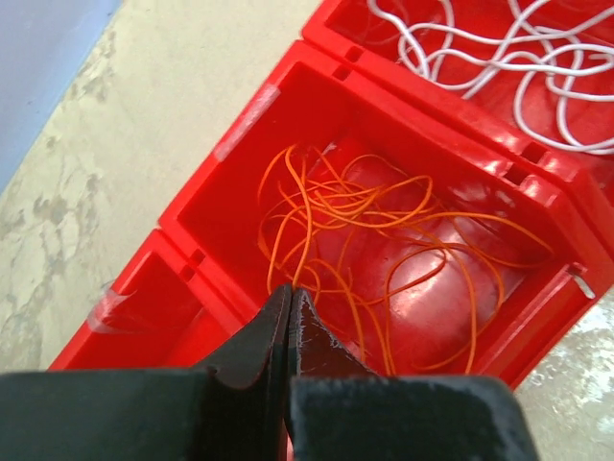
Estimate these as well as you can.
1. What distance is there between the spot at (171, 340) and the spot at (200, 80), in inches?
The Euclidean distance from the spot at (171, 340) to the spot at (200, 80) measures 8.2 in.
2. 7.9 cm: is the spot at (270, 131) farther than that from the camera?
yes
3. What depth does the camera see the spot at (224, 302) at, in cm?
The spot at (224, 302) is at a depth of 17.1 cm.
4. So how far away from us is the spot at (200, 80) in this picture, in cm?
The spot at (200, 80) sits 31.0 cm from the camera.
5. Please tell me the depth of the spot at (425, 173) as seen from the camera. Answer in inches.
The spot at (425, 173) is at a depth of 7.7 in.
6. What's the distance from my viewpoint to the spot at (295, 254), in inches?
The spot at (295, 254) appears at a camera distance of 9.3 in.
